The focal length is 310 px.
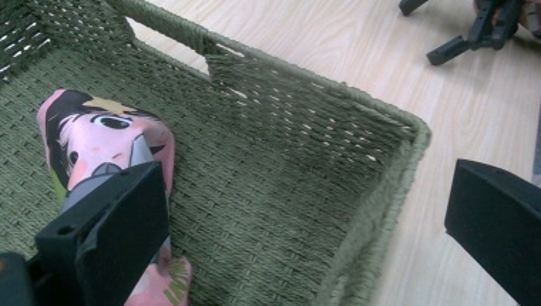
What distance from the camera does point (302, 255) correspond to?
24.4 centimetres

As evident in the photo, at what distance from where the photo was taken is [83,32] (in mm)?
297

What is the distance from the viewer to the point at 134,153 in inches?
7.83

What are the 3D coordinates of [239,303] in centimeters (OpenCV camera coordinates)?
(-2.2, 11.0, 22.5)

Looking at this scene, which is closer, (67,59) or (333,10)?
(67,59)

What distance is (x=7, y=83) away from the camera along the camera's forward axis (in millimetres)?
315

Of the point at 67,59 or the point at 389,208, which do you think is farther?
the point at 67,59

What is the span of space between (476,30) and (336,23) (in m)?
0.159

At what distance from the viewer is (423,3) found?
1.321 feet

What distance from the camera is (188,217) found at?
25.6 centimetres

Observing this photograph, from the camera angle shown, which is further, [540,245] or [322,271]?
[322,271]

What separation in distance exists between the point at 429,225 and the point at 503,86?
220 mm

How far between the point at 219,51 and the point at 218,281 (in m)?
0.166

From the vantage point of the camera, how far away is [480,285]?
0.243 metres

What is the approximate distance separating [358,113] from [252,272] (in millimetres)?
143

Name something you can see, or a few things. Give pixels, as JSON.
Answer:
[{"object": "basket wall", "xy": [372, 195]}]

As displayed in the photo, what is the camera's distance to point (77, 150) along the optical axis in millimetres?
191

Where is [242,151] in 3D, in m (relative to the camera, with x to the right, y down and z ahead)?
(-0.026, -0.001, 0.289)
